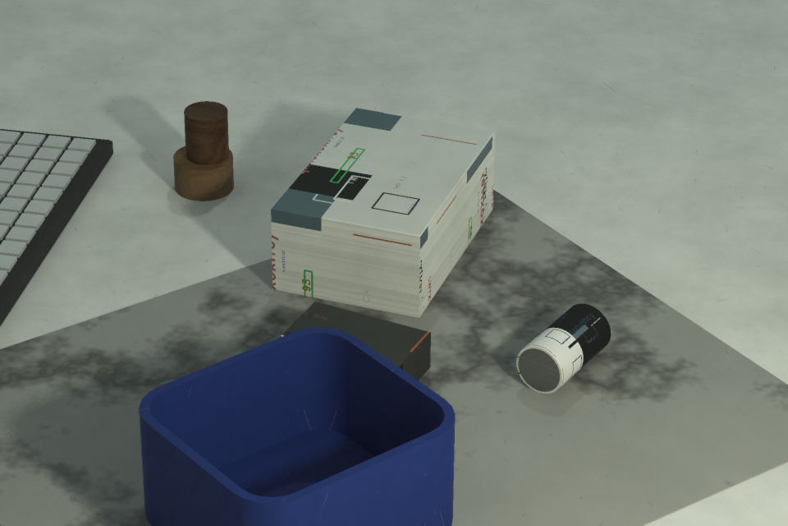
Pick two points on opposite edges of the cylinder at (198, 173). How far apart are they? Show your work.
Physical size ≈ 4.1 cm
Edges: (174, 173), (232, 173)
Size in the image = 232 - 174 = 58 px
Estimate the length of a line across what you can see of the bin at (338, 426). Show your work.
Physical size ≈ 17.4 cm
Edges: (140, 426), (454, 426)
Size in the image = 454 - 140 = 314 px
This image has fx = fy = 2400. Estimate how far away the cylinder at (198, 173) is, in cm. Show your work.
Depth = focal length × physical size / size in the image = 2400 × 4.1 / 58 = 169.7 cm
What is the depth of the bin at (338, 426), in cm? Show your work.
Depth = focal length × physical size / size in the image = 2400 × 17.4 / 314 = 133.0 cm
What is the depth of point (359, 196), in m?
1.567
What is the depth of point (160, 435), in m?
1.316
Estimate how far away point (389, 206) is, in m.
1.556
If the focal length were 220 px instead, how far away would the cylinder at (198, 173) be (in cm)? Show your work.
Depth = focal length × physical size / size in the image = 220 × 4.1 / 58 = 15.6 cm
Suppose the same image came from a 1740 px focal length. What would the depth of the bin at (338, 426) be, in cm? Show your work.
Depth = focal length × physical size / size in the image = 1740 × 17.4 / 314 = 96.4 cm
